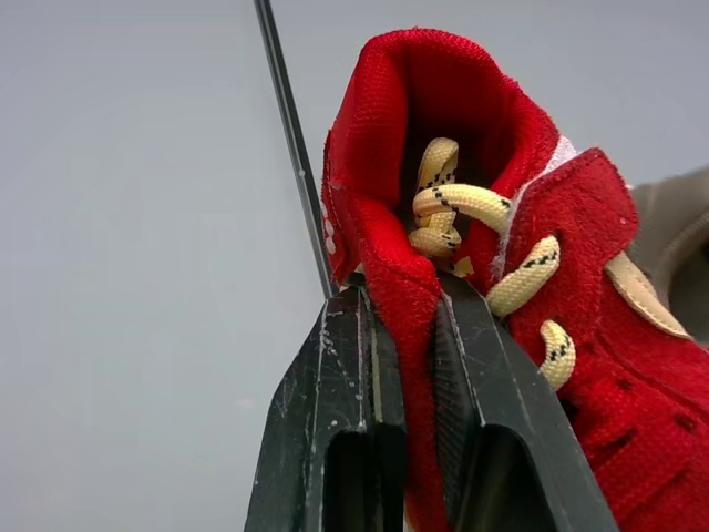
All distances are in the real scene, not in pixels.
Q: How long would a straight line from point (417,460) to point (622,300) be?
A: Approx. 5 cm
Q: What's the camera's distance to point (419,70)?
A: Approx. 9 cm
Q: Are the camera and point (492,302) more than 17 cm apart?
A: No
